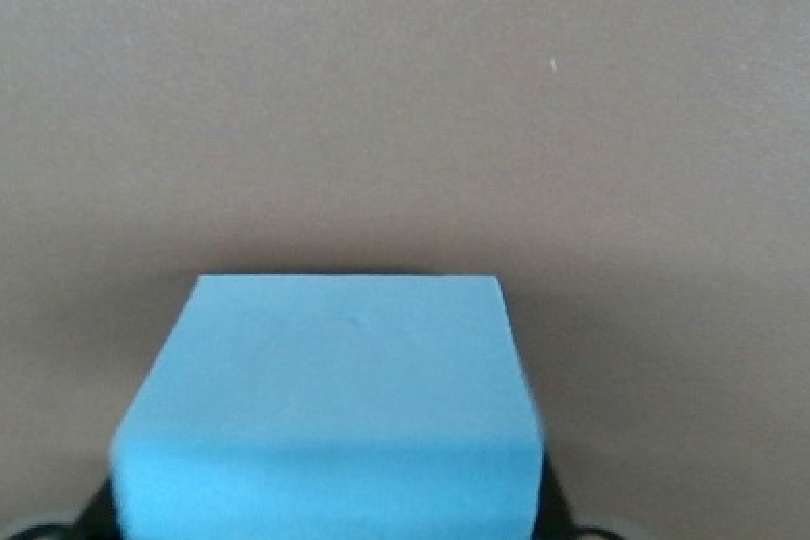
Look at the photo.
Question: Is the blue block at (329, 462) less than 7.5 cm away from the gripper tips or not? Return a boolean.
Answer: true

